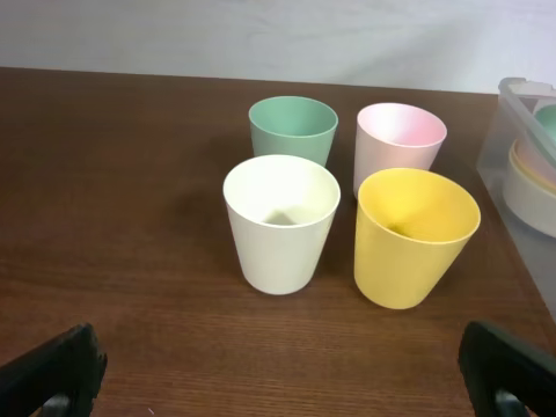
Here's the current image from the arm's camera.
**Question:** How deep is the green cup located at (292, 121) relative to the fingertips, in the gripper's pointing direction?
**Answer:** 29.6 centimeters

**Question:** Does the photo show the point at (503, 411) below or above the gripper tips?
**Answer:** below

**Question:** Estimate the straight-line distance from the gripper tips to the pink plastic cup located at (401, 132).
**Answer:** 30.7 centimeters

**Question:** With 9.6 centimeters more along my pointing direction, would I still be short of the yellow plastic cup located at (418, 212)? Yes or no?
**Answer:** yes

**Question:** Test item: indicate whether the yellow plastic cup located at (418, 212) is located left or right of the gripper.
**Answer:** right

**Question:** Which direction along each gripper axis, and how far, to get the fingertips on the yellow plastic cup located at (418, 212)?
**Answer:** 10.2 centimeters to the right; 5.6 centimeters down; 18.6 centimeters forward

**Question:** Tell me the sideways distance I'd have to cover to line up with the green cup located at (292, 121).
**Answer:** 0.7 centimeters to the right

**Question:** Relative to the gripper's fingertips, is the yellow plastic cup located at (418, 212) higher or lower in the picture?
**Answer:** higher

